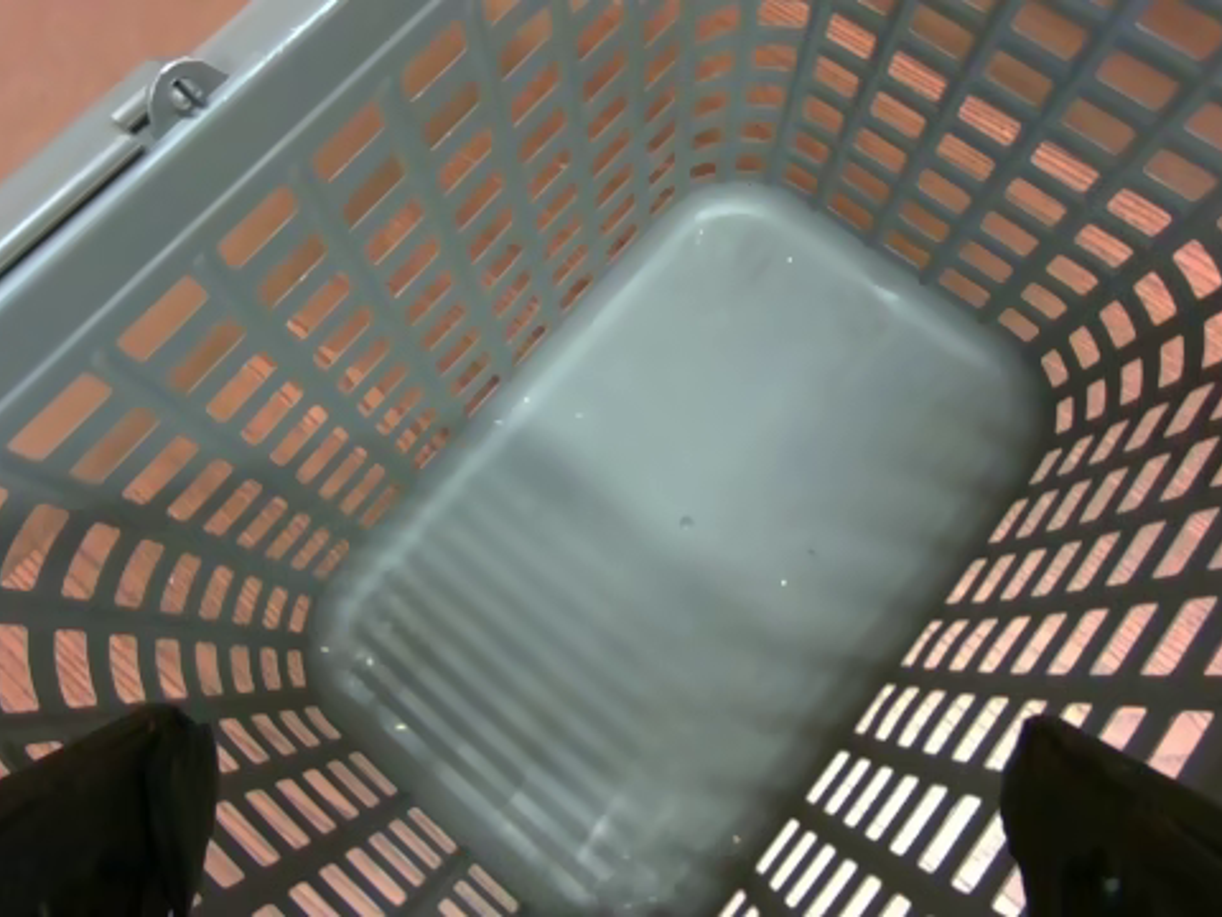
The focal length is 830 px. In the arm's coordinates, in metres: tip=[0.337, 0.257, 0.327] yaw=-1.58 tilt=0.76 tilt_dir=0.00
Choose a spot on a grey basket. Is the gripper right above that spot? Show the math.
Grey basket: at (935, 266)
Going straight down, the gripper lands at: (599, 731)
Error right in the picture ≈ 0.153 m
Error up in the picture ≈ 0.204 m
Picture right, in the arm's axes = (cos(yaw), sin(yaw)) = (cos(-1.58), sin(-1.58)) = (-0.009, -1.000)
Picture up, in the arm's axes = (-sin(yaw), cos(yaw)) = (1.000, -0.009)
Move = error right × picture right + error up × picture up = 0.153 × (-0.009, -1.000) + 0.204 × (1.000, -0.009) = (0.203, -0.155) m
Target = tip + move = (0.337, 0.257) + (0.203, -0.155) = (0.540, 0.102) m
Length of the move = √(0.203² + (-0.155)²) = 0.255 m
Lined up (within 0.02 m)? 0.255 ≥ 0.02, so no
